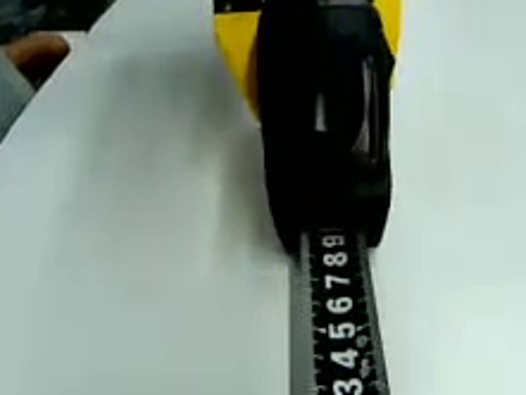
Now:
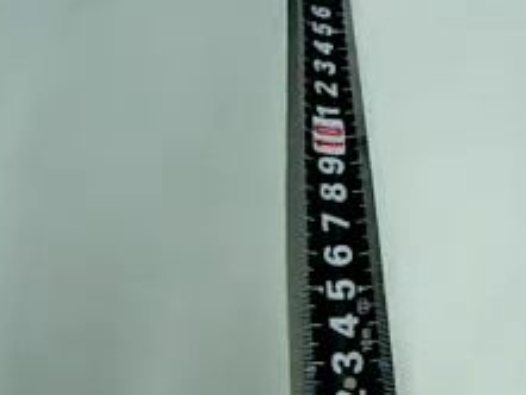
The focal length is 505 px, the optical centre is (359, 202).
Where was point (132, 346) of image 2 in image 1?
out of view
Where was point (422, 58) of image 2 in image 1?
out of view
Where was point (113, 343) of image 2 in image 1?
out of view
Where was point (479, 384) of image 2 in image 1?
out of view
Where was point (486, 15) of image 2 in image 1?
out of view
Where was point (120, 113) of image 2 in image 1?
out of view
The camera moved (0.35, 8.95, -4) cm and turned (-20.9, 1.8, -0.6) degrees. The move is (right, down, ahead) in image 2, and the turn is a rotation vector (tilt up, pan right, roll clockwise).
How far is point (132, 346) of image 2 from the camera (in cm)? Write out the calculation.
Same point in image 1: out of view, so can't triangulate
Depth by eye ~ 13.7 cm
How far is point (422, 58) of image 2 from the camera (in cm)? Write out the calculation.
Same point in image 1: out of view, so can't triangulate
Depth by eye ~ 18.6 cm
